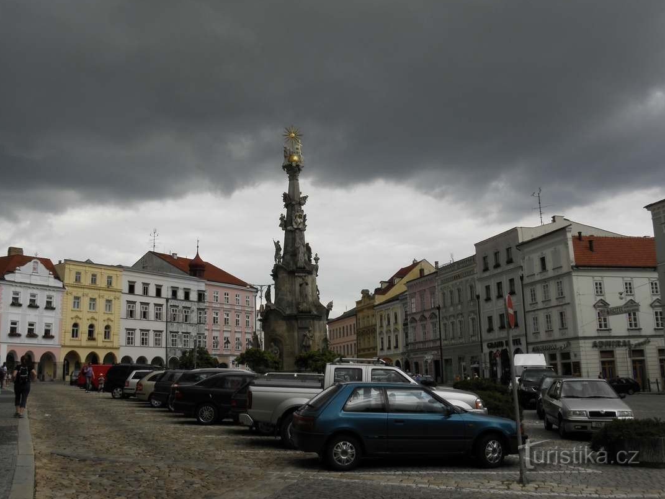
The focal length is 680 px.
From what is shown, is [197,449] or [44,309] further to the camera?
[44,309]

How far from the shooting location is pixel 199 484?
9810 millimetres

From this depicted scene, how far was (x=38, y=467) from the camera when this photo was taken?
10.8m

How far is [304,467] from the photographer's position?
11837 millimetres

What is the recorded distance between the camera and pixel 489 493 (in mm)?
9499

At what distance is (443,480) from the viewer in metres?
10.5

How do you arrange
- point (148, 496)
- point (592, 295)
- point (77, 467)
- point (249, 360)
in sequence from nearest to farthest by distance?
1. point (148, 496)
2. point (77, 467)
3. point (249, 360)
4. point (592, 295)

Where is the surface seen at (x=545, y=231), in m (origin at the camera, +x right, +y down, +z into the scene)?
(19.08, -1.65, 61.46)

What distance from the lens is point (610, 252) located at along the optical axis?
55695 millimetres

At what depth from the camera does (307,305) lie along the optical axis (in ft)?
135

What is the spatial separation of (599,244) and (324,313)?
2671 centimetres

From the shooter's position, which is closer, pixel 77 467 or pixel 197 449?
pixel 77 467

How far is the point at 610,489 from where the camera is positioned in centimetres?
1001

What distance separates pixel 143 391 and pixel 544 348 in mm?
37256

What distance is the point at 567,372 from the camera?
177ft

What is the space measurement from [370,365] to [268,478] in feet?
20.6

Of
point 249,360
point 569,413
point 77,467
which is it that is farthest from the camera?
point 249,360

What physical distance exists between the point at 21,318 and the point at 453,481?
224ft

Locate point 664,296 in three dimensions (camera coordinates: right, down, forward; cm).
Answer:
(2185, 308, 4556)

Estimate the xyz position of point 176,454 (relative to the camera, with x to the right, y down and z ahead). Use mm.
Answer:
(-3028, 3963, 13219)

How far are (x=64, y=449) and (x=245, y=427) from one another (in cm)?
685

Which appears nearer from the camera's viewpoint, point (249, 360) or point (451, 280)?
point (249, 360)

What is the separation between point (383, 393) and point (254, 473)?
8.50 feet
